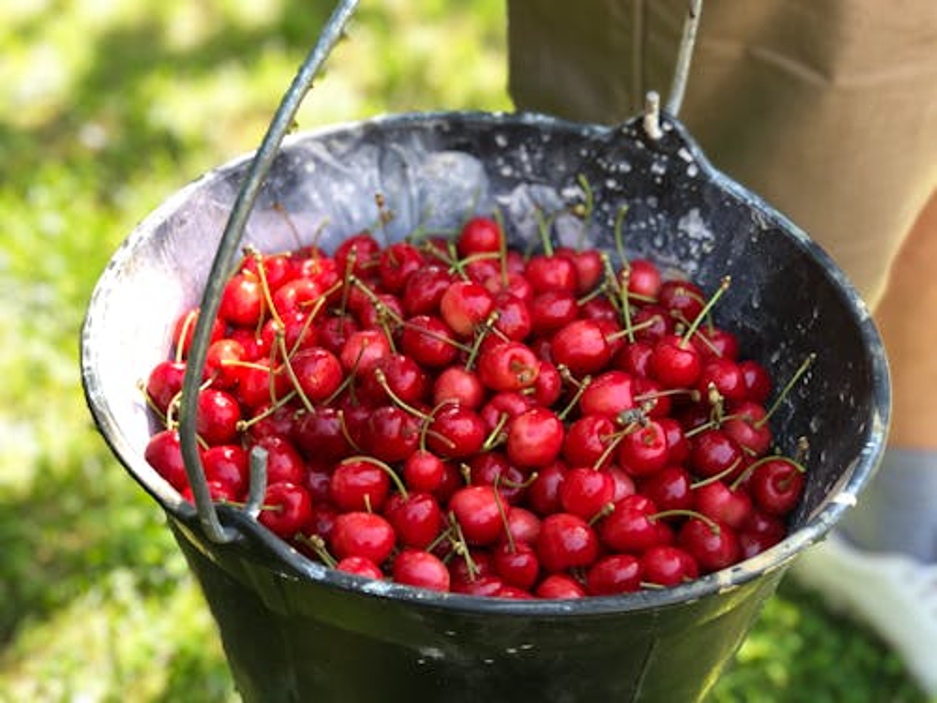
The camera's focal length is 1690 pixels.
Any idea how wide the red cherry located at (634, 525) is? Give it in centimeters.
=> 2.4 centimetres
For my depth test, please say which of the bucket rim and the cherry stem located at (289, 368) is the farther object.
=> The cherry stem
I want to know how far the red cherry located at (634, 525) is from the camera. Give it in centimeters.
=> 57.6 centimetres
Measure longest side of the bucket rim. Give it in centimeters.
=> 25.2 centimetres
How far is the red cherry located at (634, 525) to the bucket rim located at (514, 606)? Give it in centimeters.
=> 9.4 centimetres
